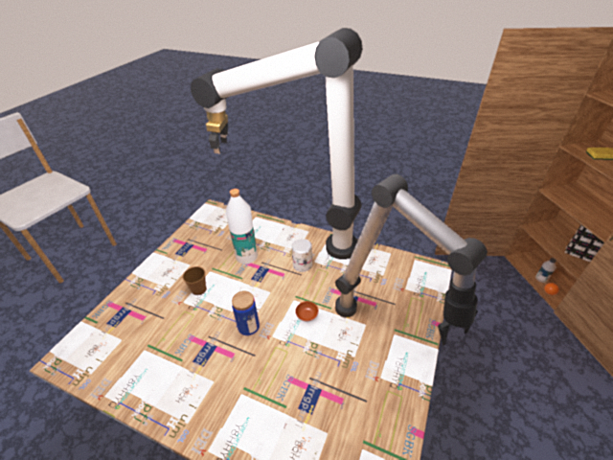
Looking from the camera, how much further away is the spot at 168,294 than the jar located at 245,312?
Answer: 22 cm
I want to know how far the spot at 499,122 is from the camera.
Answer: 168 cm
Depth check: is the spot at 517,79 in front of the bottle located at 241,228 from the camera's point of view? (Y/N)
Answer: N
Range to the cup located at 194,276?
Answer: 127 cm
